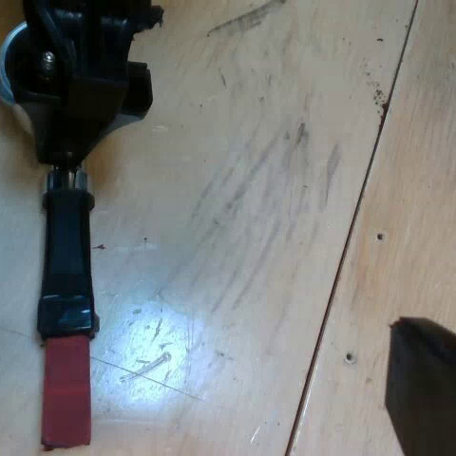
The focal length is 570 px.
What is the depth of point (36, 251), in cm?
29.4
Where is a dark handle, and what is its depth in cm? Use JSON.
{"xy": [66, 306], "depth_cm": 26.3}
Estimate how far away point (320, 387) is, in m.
0.294
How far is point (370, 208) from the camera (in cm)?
32.8
